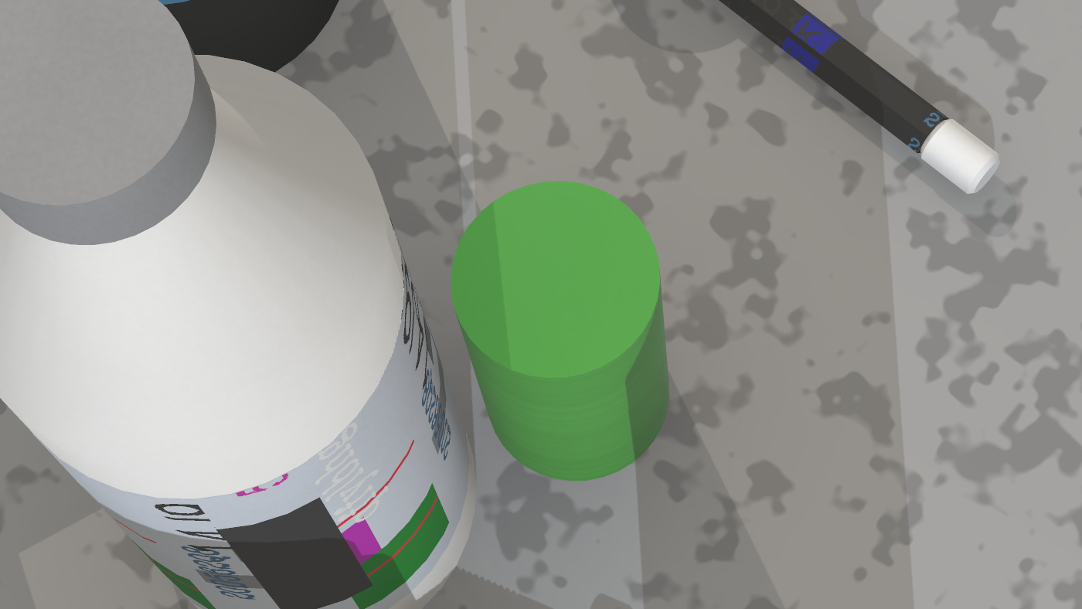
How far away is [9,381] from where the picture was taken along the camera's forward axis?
334 millimetres

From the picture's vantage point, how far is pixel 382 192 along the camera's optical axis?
48.3 centimetres

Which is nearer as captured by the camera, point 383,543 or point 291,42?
point 383,543

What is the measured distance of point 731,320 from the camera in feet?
1.538

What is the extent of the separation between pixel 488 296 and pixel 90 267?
0.360 ft

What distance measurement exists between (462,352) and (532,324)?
6.7 cm

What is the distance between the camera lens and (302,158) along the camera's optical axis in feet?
1.079

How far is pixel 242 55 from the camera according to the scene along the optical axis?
0.481 metres

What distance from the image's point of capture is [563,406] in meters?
0.416

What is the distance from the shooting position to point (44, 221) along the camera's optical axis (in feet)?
0.961

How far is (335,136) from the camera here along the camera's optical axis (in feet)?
1.123

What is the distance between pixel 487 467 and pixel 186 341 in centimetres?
15.0

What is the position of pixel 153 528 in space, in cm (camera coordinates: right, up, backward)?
(-5.8, -3.4, -37.2)

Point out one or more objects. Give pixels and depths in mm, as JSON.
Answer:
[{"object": "cylinder", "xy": [564, 328], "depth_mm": 404}]

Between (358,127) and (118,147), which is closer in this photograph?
(118,147)

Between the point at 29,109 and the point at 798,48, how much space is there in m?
0.219

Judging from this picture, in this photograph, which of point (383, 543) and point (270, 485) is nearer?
point (270, 485)

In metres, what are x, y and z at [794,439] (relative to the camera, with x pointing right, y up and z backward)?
(0.047, -0.025, -0.460)
